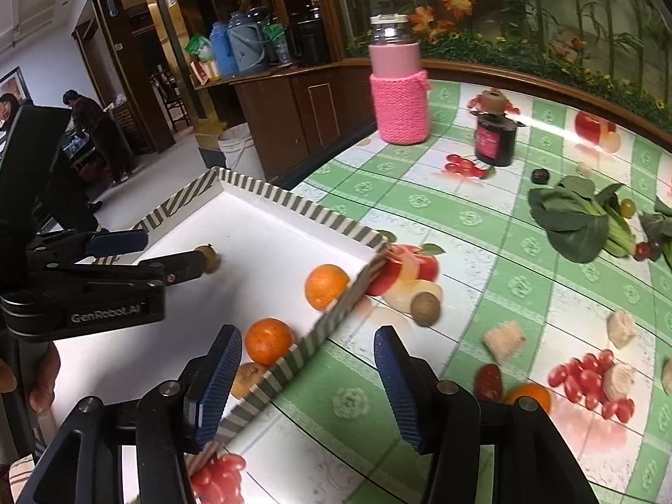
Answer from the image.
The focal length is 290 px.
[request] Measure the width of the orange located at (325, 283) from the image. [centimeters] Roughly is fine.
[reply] 3
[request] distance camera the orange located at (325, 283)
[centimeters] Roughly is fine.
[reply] 20
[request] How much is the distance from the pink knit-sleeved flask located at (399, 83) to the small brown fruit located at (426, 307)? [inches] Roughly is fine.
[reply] 11
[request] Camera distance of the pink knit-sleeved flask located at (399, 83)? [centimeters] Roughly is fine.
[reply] 31
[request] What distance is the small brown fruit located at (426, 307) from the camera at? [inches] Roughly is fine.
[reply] 7
